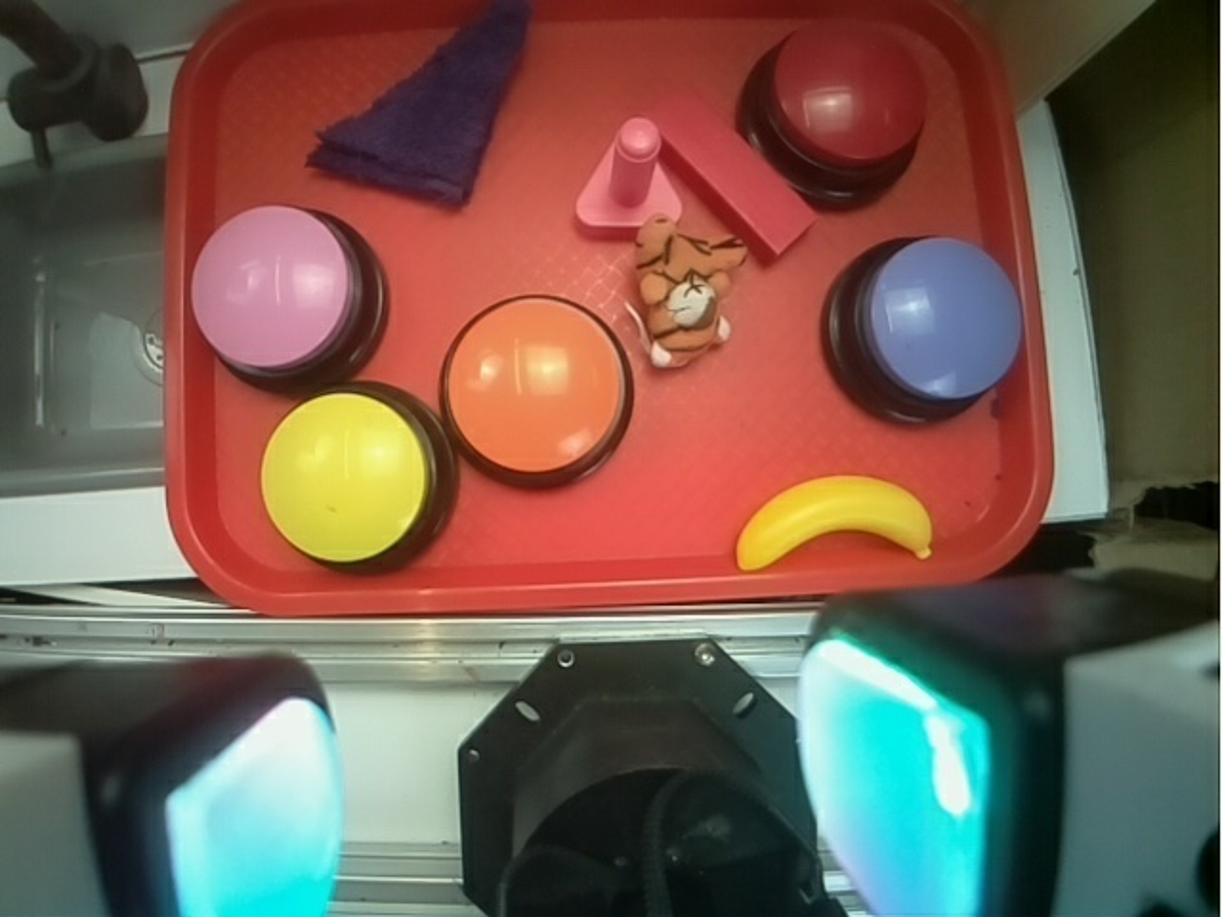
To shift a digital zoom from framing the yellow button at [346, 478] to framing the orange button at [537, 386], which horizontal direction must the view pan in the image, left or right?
Right
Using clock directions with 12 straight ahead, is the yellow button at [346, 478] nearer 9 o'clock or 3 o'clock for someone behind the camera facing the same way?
9 o'clock
